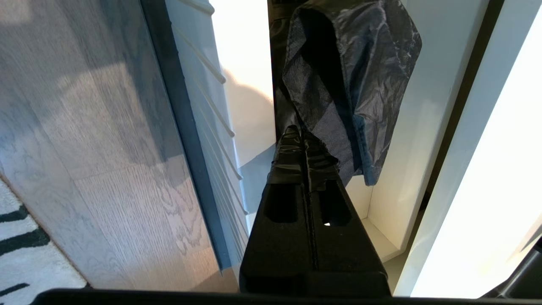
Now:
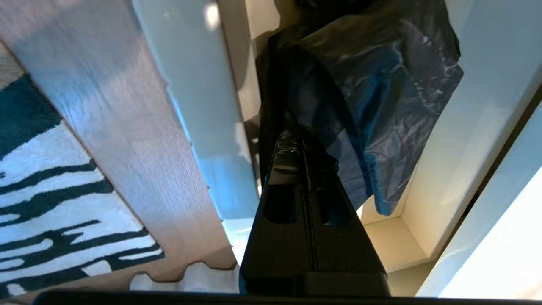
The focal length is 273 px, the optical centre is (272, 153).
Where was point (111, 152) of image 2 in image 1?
[49, 195]
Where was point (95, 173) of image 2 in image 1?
[26, 223]
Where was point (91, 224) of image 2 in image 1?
[15, 290]
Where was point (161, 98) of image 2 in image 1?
[112, 129]
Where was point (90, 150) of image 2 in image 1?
[20, 194]
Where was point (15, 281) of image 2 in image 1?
out of view
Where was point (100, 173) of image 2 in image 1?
[33, 221]
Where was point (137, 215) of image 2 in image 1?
[80, 269]
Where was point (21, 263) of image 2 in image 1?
out of view
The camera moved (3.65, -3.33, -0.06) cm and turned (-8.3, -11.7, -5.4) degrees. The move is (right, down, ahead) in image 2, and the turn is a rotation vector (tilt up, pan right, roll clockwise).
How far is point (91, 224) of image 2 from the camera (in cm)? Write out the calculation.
Same point in image 1: (15, 290)
Lens distortion: small
Corrected for the turn = (15, 290) rotated by (8.3, 11.7, 5.4) degrees = (106, 211)
Parallax in x = 106 - 91 = 15 px
Pixels from centre = 106 - 272 = -166 px
Depth = (focal length × move right - pixels from centre × move ahead) / parallax = (273 × 3.65 - (-166) × (-0.06)) / 15 = (996.45 - 9.96) / 15 = 986.49 / 15 = 65.8 cm
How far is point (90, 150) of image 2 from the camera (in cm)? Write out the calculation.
Same point in image 1: (20, 194)
Lens distortion: small
Corrected for the turn = (20, 194) rotated by (8.3, 11.7, 5.4) degrees = (108, 133)
Parallax in x = 108 - 90 = 18 px
Pixels from centre = 108 - 272 = -164 px
Depth = (focal length × move right - pixels from centre × move ahead) / parallax = (273 × 3.65 - (-164) × (-0.06)) / 18 = (996.45 - 9.84) / 18 = 986.61 / 18 = 54.8 cm
